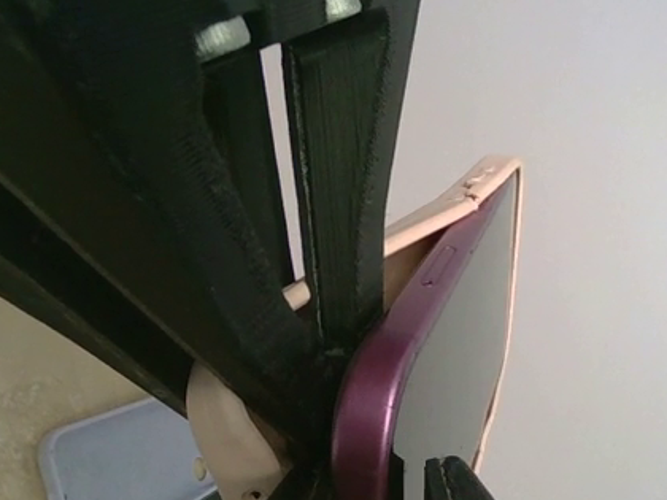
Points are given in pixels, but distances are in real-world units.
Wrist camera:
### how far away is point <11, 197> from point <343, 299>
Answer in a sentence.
Going straight from point <343, 299> to point <11, 197> covers 0.045 m.

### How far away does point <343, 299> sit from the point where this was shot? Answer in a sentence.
Relative to the camera, point <343, 299> sits at a depth of 0.092 m.

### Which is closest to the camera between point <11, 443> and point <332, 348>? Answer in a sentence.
For point <11, 443> versus point <332, 348>, closer to the camera is point <332, 348>.

